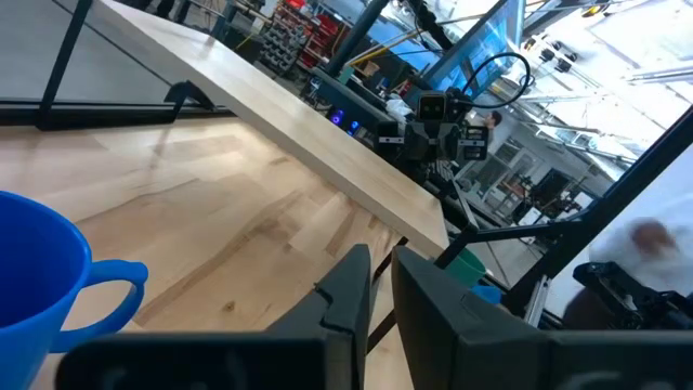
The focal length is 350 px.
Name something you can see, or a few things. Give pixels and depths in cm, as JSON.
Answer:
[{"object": "blue mug", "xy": [31, 270], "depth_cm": 17.8}]

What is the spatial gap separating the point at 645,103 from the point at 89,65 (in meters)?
4.967

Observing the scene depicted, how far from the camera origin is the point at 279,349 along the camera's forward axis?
0.034 metres

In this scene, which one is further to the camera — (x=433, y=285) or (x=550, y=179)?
(x=550, y=179)

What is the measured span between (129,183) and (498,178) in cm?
389.1

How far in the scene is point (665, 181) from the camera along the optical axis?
2.577 ft

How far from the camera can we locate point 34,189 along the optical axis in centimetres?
35.1

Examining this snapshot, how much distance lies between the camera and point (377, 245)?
0.706 m

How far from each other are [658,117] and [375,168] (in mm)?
4592

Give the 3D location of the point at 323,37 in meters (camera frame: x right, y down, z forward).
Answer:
(-0.283, -1.741, 3.777)

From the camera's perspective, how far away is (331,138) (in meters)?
0.420

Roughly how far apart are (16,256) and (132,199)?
10.33 inches

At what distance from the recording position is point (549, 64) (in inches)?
151.03

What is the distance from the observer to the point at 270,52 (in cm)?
388.4

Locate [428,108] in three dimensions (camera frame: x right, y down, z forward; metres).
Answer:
(0.129, -0.147, 0.573)

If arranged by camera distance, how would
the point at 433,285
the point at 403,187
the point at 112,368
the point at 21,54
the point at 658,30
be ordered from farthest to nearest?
the point at 658,30, the point at 21,54, the point at 403,187, the point at 433,285, the point at 112,368

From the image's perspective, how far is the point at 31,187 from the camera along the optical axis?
1.149ft

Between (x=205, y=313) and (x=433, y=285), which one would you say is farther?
(x=205, y=313)
